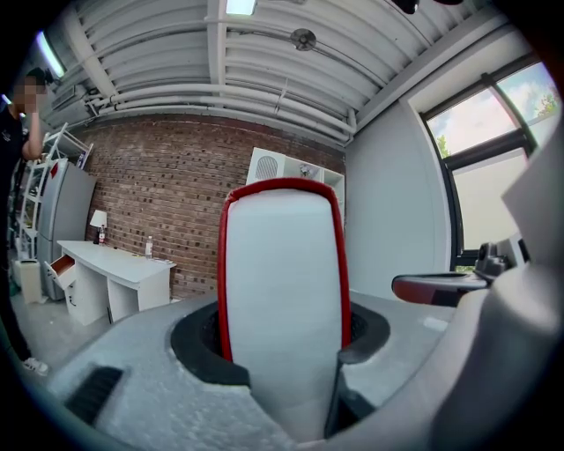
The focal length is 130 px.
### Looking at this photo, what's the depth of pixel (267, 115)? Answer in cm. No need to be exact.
136

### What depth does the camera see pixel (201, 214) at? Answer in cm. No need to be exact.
122

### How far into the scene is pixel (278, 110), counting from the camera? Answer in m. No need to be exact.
1.26

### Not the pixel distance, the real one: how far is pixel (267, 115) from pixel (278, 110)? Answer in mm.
171

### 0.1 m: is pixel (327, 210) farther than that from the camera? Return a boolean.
False

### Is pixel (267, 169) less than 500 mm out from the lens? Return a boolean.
False

